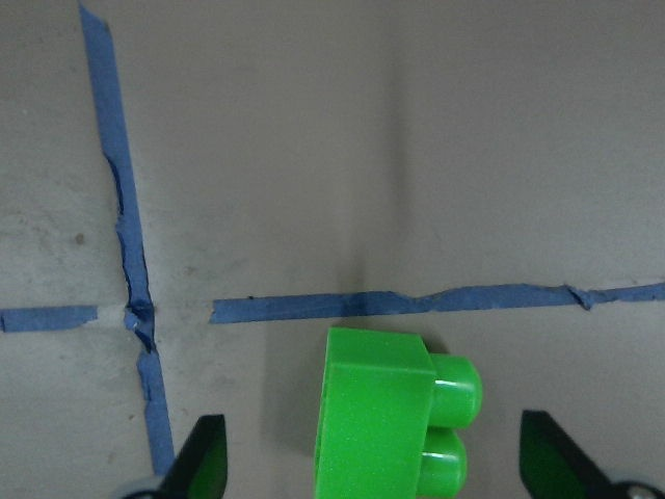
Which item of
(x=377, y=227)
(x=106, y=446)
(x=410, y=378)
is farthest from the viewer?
(x=106, y=446)

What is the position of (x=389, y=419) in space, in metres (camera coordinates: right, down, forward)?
(0.018, 0.061, 0.170)

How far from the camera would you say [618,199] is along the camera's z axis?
187 mm

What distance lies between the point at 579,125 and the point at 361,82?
0.274 ft

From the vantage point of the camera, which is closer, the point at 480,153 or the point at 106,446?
the point at 480,153

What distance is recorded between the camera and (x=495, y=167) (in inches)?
7.21

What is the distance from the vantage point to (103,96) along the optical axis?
0.175 meters

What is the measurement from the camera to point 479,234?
0.189 metres

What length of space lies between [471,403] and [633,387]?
0.083 metres

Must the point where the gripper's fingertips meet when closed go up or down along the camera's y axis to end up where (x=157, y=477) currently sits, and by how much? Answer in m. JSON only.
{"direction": "down", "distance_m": 0.043}

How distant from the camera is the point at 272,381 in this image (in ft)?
0.664

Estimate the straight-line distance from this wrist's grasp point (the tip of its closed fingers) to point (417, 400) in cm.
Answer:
2.0

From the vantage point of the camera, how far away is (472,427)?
20.9 centimetres

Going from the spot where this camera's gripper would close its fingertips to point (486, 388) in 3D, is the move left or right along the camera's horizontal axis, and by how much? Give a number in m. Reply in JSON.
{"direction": "right", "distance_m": 0.052}

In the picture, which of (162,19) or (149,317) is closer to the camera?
(162,19)

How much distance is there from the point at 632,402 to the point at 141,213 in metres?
0.220

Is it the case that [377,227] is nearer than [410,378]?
No

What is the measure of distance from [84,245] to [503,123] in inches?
6.59

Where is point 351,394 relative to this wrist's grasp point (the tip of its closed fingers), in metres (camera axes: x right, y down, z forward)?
(-0.006, -0.008, 0.008)

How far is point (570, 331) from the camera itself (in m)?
0.199

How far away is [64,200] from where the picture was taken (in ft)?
0.601

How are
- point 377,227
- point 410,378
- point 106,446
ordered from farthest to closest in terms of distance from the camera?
point 106,446 → point 377,227 → point 410,378

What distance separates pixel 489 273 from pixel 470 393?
4.8 centimetres

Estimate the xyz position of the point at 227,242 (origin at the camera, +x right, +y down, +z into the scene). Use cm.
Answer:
(-4.4, -0.1, 18.8)

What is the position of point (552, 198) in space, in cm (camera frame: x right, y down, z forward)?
(8.3, -1.9, 18.6)

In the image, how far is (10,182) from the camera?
18.2 centimetres

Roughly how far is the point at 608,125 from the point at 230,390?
183 mm
